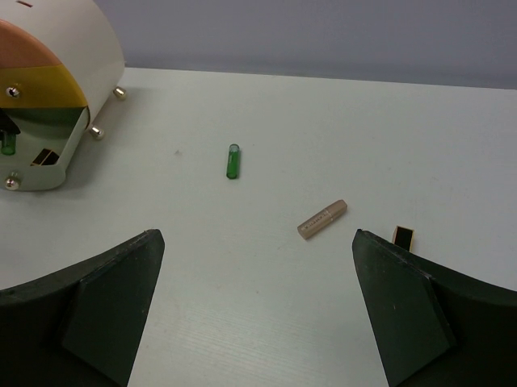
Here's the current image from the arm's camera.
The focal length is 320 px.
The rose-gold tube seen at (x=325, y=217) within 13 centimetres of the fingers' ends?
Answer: no
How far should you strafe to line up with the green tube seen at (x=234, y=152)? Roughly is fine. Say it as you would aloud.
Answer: left: four centimetres
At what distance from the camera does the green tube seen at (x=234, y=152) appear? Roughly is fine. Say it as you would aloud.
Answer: fifty-five centimetres
